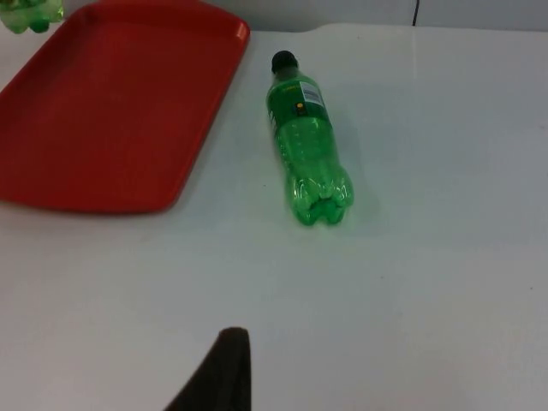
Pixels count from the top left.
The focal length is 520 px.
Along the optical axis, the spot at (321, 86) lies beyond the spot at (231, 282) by 0.174 metres.
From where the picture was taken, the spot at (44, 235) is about 0.498 metres away.
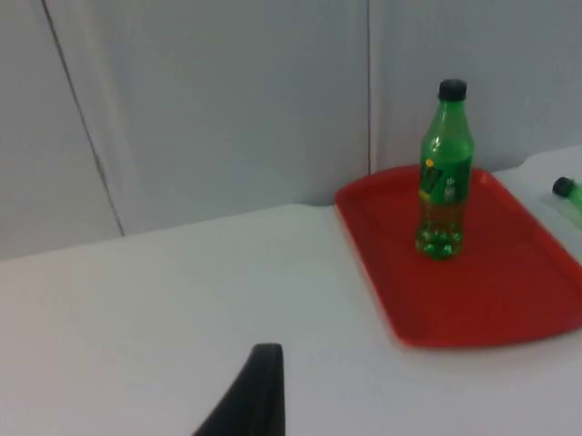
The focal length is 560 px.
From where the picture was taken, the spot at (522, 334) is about 0.607 metres away.
